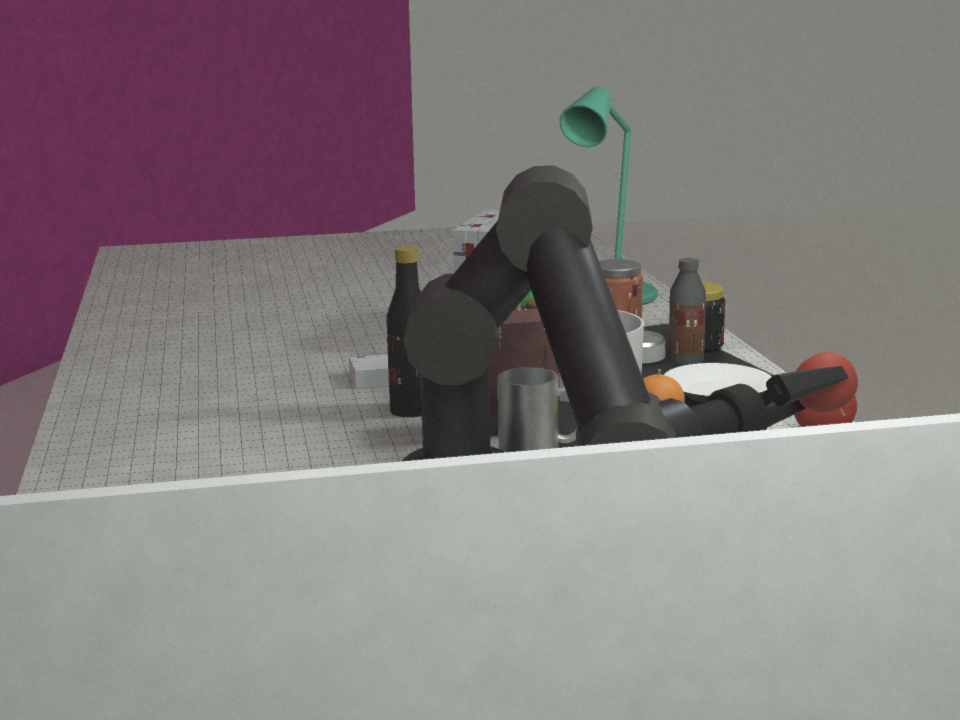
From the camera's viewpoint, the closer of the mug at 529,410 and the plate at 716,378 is the mug.
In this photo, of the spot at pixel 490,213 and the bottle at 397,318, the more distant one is the spot at pixel 490,213.
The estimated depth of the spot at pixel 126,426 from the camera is 1.86 metres.
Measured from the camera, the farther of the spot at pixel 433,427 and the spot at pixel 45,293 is the spot at pixel 45,293.
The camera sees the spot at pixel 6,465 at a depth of 3.64 metres.
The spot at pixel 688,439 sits 1.20 metres from the camera.
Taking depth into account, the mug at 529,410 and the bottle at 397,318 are 0.27 metres apart.
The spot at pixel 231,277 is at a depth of 2.70 metres.
